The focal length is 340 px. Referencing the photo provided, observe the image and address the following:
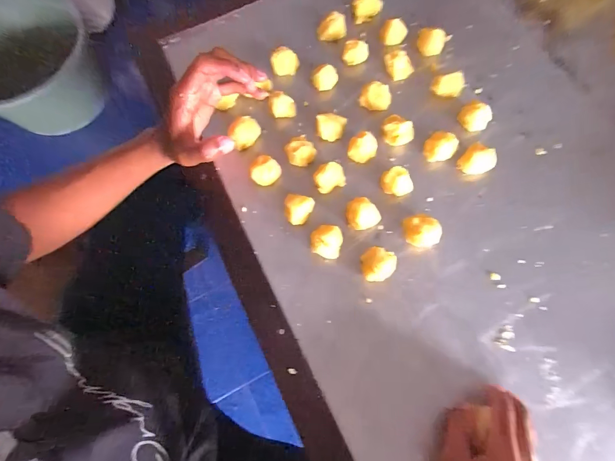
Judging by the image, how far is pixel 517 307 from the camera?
34.5 cm

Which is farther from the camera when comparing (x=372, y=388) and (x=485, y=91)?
(x=485, y=91)

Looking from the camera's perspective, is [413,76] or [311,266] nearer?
[311,266]

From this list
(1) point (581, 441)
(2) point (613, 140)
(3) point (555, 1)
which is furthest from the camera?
(3) point (555, 1)

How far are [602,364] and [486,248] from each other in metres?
0.15

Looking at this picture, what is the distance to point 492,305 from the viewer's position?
13.68 inches

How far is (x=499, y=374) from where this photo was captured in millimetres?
326

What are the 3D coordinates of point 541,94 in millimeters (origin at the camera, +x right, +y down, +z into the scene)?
(297, -172, 429)

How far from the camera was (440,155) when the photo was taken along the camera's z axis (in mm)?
394

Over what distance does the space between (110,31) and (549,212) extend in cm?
166.7

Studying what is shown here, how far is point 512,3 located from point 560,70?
128 mm

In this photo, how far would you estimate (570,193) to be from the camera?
0.38 m

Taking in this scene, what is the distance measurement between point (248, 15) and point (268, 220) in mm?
309

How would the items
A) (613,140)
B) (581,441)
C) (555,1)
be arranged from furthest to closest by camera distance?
1. (555,1)
2. (613,140)
3. (581,441)

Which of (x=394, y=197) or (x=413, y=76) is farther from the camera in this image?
(x=413, y=76)

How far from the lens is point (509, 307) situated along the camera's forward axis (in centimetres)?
34.5

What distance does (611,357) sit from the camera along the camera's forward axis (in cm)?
32.4

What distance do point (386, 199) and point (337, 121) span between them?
0.362 feet

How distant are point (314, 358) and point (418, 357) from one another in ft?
0.34

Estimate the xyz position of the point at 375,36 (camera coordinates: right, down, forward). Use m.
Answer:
(0.100, -0.283, 0.493)

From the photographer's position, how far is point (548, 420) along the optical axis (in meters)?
0.31

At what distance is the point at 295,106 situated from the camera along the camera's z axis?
16.63 inches

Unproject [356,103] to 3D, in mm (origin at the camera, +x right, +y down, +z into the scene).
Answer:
(61, -159, 424)
